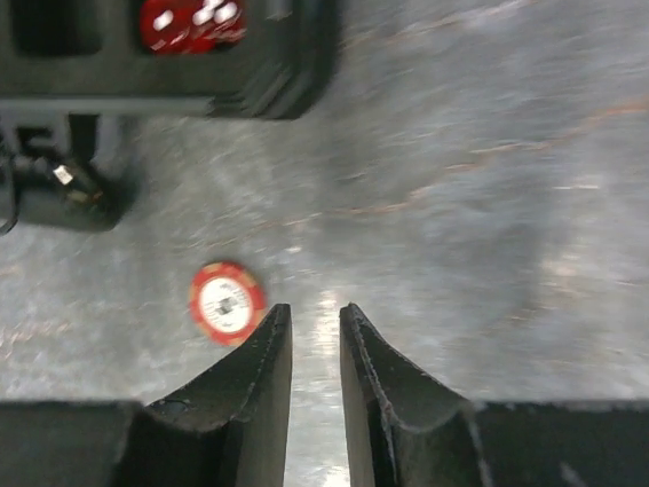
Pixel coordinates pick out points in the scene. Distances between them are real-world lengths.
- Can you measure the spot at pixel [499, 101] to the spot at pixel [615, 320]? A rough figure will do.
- Around 9 cm.
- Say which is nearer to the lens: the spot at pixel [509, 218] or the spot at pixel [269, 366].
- The spot at pixel [269, 366].
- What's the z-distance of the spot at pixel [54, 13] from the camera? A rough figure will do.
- Around 19 cm.
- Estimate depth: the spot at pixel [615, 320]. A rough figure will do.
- Around 17 cm.
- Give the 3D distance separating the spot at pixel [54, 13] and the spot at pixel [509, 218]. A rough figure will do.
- Around 19 cm.
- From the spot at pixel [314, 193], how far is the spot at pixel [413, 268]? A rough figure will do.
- Around 5 cm.
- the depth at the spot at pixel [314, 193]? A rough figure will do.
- Around 20 cm.
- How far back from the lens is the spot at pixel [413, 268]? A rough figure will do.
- Around 19 cm.
